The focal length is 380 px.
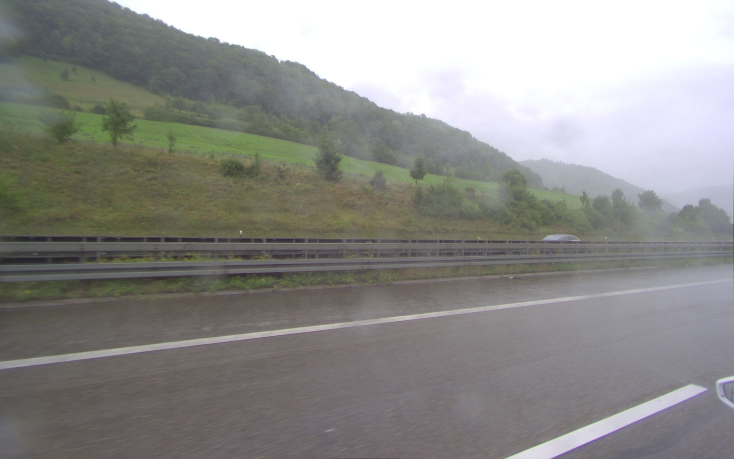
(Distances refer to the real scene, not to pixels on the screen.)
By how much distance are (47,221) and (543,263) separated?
99.2ft

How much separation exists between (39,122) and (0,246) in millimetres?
37431

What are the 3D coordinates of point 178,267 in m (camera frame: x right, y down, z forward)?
(-4.35, 0.78, 8.57)

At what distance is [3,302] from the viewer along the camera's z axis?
7.02 metres

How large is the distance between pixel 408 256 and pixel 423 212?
1333 inches

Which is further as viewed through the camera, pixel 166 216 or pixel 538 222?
pixel 538 222

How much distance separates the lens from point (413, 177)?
5288 cm

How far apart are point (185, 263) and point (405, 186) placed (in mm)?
44888

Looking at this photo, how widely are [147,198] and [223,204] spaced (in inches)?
231

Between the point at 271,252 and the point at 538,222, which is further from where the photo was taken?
the point at 538,222

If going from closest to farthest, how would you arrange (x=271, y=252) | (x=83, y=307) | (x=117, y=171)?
(x=83, y=307)
(x=271, y=252)
(x=117, y=171)

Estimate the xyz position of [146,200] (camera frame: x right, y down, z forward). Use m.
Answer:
(-18.32, -2.54, 30.89)

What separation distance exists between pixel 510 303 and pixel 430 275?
13.6 feet

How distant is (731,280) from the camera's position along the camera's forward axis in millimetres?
12756

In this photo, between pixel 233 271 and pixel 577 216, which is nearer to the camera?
pixel 233 271

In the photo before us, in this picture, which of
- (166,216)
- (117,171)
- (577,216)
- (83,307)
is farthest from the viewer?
(577,216)

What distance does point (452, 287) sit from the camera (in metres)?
12.8

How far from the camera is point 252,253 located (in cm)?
1046

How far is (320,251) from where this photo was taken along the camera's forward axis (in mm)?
12360

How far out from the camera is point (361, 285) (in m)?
10.8

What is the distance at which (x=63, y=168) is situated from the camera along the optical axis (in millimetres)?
31064

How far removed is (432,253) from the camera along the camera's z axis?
14.3m

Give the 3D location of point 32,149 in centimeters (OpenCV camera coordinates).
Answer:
(-2863, -672, 3196)
